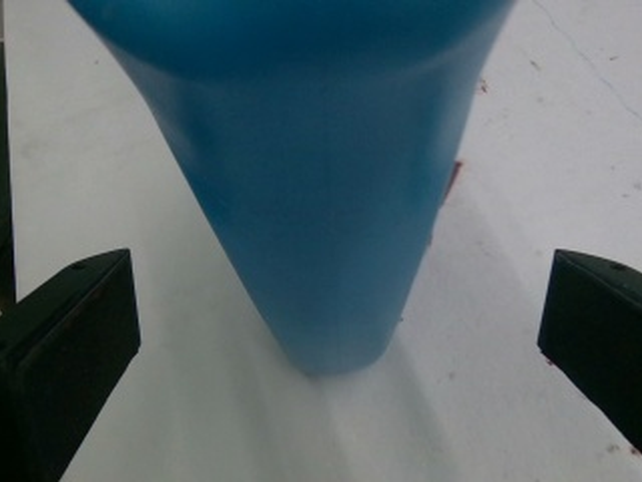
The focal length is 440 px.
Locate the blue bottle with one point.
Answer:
(313, 181)

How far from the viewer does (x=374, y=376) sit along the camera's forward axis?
0.555ft

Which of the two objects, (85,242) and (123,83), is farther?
(123,83)

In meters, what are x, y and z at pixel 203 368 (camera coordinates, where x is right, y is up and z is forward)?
(-0.047, -0.051, 0.172)

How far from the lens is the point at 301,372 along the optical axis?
17.0 cm

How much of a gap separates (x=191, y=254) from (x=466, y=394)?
0.13m

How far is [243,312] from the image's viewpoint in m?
0.18

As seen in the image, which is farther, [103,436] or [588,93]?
[588,93]

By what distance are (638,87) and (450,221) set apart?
0.405 ft

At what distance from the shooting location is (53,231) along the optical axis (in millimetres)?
201

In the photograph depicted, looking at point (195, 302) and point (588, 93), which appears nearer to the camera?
point (195, 302)

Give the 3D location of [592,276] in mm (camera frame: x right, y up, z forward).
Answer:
(49, -6, 82)

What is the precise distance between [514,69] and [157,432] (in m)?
0.24

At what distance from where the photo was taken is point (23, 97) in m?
0.24

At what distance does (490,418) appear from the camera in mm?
162

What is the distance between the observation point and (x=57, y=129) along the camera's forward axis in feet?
0.75

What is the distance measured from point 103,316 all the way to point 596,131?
0.742 feet

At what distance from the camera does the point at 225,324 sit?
0.590ft
